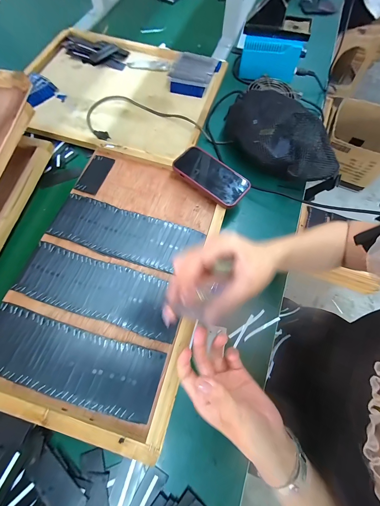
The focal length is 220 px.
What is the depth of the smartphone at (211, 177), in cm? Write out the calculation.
Opposite edges: (180, 155), (242, 198)
Real size across the line of sight ≈ 14.6 cm
Size in the image = √((242 - 180)² + (198 - 155)²) = 75 px
Depth = focal length · real size / size in the image = 220 · 14.6 / 75 = 42.8 cm
